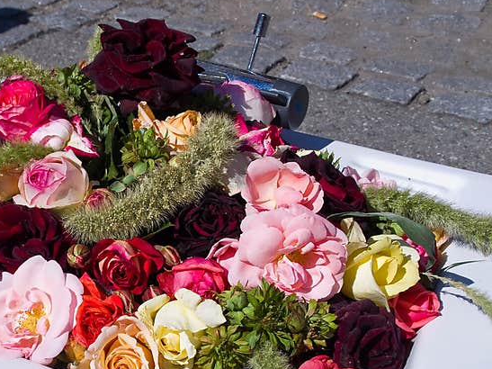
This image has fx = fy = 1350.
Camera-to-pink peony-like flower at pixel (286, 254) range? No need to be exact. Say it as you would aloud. Ninety-seven centimetres.
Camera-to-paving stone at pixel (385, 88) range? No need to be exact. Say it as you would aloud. Two hundred seven centimetres.
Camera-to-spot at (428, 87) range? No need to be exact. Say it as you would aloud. Two hundred seven centimetres.
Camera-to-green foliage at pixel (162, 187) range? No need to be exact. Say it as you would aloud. Ninety-eight centimetres.
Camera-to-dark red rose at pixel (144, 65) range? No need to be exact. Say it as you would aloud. One hundred seven centimetres.
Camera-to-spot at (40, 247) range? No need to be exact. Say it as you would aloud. Ninety-eight centimetres.
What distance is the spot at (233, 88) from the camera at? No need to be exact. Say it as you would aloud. One hundred sixteen centimetres.
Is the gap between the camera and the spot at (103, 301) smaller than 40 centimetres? No.
